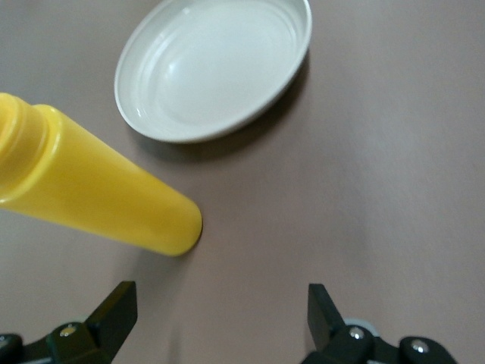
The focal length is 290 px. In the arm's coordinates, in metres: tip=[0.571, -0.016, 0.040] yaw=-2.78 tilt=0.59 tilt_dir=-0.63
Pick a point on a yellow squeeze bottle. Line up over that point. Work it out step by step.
Yellow squeeze bottle: pixel (63, 177)
Spot straight below the gripper: (252, 290)
Offset right in the image ≈ -0.039 m
Offset up in the image ≈ 0.044 m
Image right, in the arm's axes = (cos(yaw), sin(yaw)) = (cos(-2.78), sin(-2.78)) = (-0.935, -0.354)
Image up, in the arm's axes = (-sin(yaw), cos(yaw)) = (0.354, -0.935)
Move = offset right * image right + offset up * image up = -0.039 * (-0.935, -0.354) + 0.044 * (0.354, -0.935) = (0.052, -0.027) m
New position = tip + move = (0.571, -0.016) + (0.052, -0.027) = (0.623, -0.043) m
Length of the move = sqrt(0.052^2 + (-0.027)^2) = 0.059 m
Lined up before moving (within 0.02 m)? 0.059 >= 0.02, so no
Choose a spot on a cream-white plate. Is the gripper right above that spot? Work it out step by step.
Cream-white plate: pixel (204, 64)
Spot straight below the gripper: (252, 290)
Offset right in the image ≈ -0.042 m
Offset up in the image ≈ 0.212 m
Image right, in the arm's axes = (cos(yaw), sin(yaw)) = (cos(-2.78), sin(-2.78)) = (-0.935, -0.354)
Image up, in the arm's axes = (-sin(yaw), cos(yaw)) = (0.354, -0.935)
Move = offset right * image right + offset up * image up = -0.042 * (-0.935, -0.354) + 0.212 * (0.354, -0.935) = (0.114, -0.183) m
New position = tip + move = (0.571, -0.016) + (0.114, -0.183) = (0.685, -0.199) m
Length of the move = sqrt(0.114^2 + (-0.183)^2) = 0.216 m
Lined up (within 0.02 m)? 0.216 >= 0.02, so no
